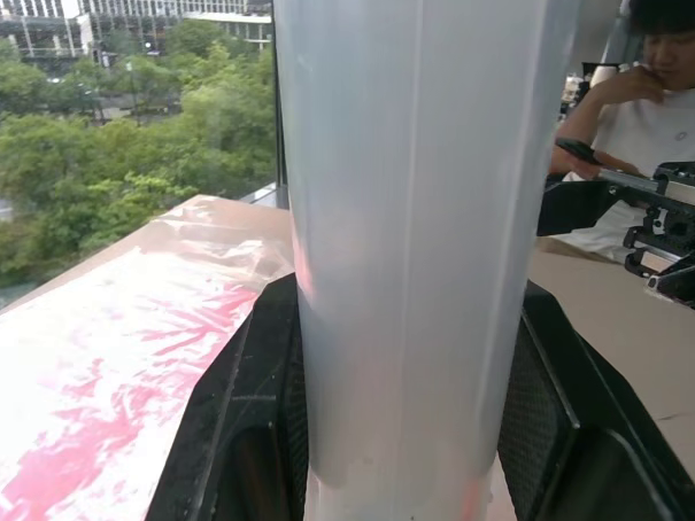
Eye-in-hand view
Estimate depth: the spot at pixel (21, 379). Its depth is about 318 mm.
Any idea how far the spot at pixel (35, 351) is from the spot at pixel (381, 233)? About 381 mm.
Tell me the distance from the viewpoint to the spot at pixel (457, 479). Somewhere near 74 mm.
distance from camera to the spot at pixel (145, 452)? It's about 282 mm away.
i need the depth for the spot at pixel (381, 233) That's 57 mm.
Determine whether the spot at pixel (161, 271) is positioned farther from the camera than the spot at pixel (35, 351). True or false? true
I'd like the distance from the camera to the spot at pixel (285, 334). Its depth is about 67 mm.
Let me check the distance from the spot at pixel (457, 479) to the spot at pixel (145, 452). I get 267 mm.
